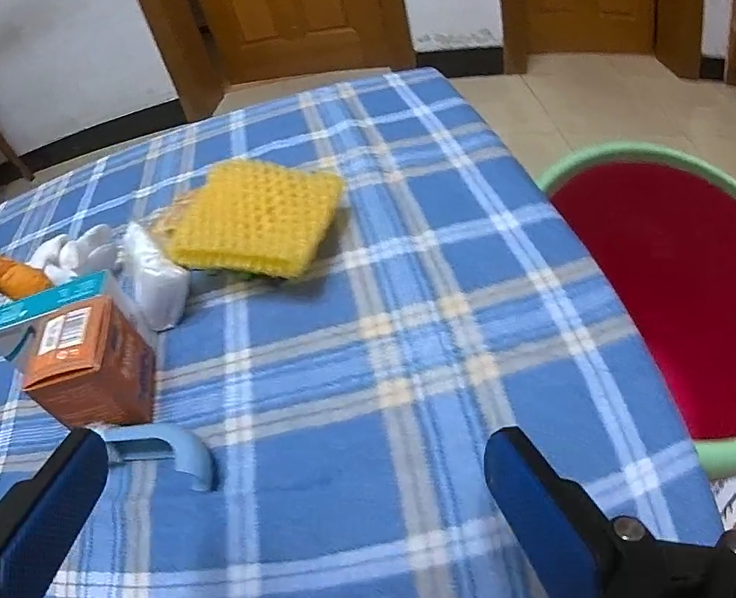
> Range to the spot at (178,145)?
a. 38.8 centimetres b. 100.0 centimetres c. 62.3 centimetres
a
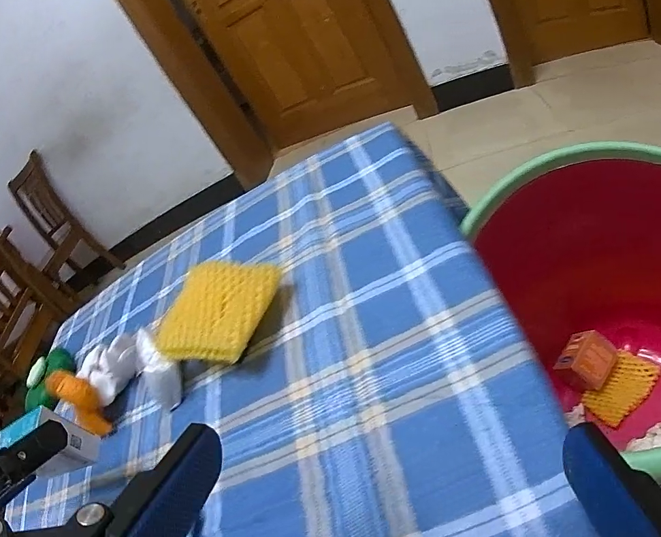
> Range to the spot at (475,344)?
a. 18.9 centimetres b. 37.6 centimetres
a
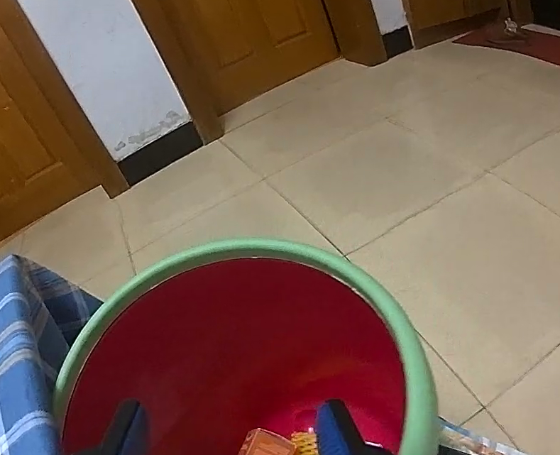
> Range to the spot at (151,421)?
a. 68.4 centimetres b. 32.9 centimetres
b
